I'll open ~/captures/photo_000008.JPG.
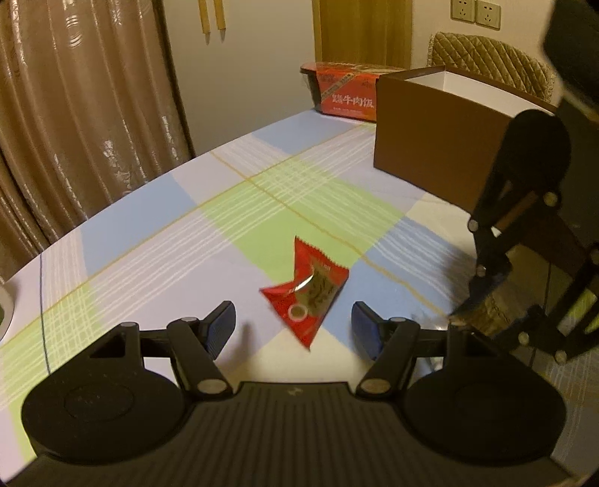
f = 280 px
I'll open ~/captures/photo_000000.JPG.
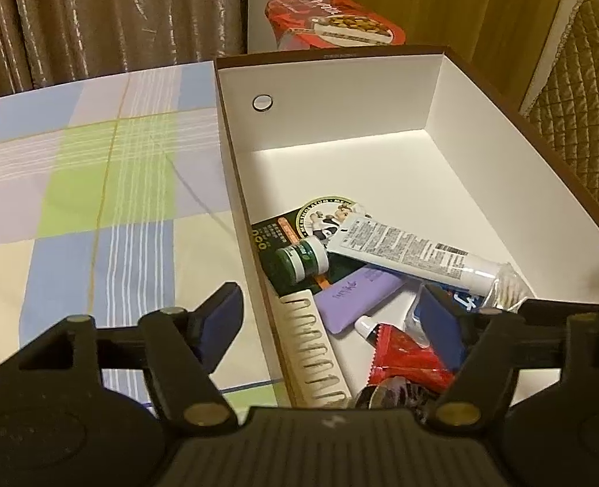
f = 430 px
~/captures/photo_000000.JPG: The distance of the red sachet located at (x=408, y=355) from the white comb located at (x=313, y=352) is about 2.5 inches.
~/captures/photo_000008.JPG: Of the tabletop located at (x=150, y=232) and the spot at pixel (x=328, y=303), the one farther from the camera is the tabletop located at (x=150, y=232).
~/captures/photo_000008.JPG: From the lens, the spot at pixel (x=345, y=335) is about 7.1 inches away.
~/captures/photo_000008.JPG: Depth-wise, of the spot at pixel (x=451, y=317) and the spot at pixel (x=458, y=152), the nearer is the spot at pixel (x=451, y=317).
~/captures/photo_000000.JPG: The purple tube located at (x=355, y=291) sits 12.8 inches from the camera.
